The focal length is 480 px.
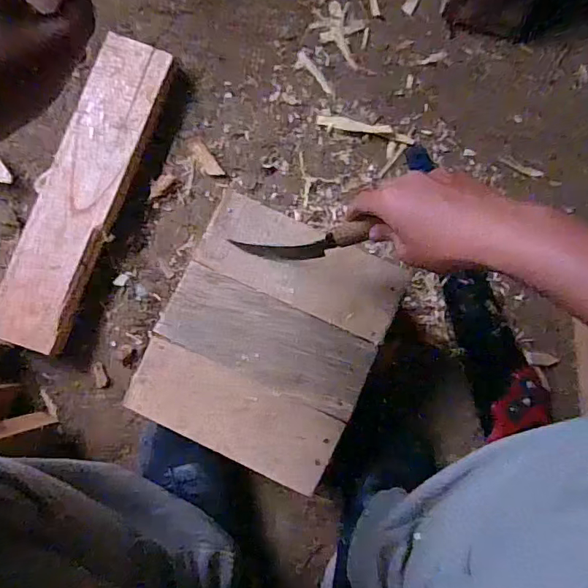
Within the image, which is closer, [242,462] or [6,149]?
[242,462]

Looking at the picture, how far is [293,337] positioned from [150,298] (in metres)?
0.23

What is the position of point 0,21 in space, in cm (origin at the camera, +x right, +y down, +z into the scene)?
(-14.7, -13.6, 24.1)

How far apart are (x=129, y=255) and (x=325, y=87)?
0.36 meters

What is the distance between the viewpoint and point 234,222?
541 millimetres

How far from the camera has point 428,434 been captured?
0.65 m

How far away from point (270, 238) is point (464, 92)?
37.7 centimetres

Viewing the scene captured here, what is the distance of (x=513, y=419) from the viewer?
0.62m

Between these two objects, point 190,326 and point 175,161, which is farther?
point 175,161

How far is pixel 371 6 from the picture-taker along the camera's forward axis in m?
0.69

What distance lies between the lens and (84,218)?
0.61m

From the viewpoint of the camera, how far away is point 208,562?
476 mm

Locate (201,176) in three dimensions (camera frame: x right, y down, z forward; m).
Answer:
(-0.127, -0.160, 0.656)

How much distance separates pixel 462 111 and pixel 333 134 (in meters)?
0.19

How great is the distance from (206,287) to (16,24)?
1.052 feet

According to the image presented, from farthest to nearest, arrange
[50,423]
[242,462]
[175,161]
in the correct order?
[175,161] → [50,423] → [242,462]

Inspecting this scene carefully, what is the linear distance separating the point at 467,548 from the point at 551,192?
48.3 centimetres

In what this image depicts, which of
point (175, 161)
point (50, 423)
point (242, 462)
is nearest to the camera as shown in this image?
point (242, 462)

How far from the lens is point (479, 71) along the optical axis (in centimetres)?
69.0

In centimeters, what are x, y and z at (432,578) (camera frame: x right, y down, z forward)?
(12.7, 26.1, 42.8)

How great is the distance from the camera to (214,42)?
26.66 inches

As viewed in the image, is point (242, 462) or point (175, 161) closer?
point (242, 462)

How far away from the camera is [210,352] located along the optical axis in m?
0.54
